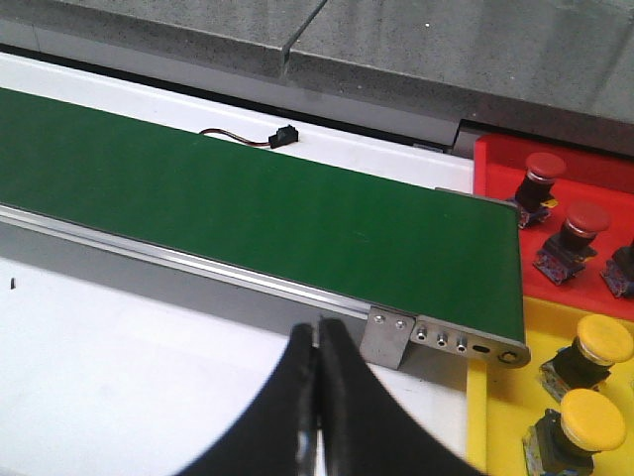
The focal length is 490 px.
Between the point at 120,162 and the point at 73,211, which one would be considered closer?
the point at 73,211

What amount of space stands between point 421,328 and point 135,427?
8.39 inches

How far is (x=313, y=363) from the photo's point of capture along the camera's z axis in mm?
92

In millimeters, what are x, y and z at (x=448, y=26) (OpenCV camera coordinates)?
(186, -278, 681)

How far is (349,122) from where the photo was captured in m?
0.642

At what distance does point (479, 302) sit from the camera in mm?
361

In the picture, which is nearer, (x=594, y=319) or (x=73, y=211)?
(x=594, y=319)

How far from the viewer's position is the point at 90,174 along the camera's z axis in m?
0.426

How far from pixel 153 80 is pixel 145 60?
29 mm

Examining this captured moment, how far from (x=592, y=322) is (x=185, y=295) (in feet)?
1.050

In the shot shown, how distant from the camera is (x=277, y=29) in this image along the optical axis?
24.50 inches

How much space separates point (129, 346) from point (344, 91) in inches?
15.06

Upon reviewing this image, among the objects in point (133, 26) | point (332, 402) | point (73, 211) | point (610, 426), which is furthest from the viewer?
point (133, 26)

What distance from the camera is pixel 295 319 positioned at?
42.1 centimetres

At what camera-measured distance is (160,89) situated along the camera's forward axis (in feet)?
2.204

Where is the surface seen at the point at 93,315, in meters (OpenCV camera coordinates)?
(-0.182, 0.074, 0.406)

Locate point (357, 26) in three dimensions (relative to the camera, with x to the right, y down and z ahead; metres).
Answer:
(0.058, -0.266, 0.651)

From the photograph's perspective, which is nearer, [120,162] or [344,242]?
[344,242]

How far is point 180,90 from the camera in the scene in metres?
0.677

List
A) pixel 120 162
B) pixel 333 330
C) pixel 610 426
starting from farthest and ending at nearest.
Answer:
pixel 120 162 > pixel 610 426 > pixel 333 330

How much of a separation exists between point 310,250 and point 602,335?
0.704 ft

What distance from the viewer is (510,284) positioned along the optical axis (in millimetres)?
377

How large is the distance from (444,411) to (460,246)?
0.129m
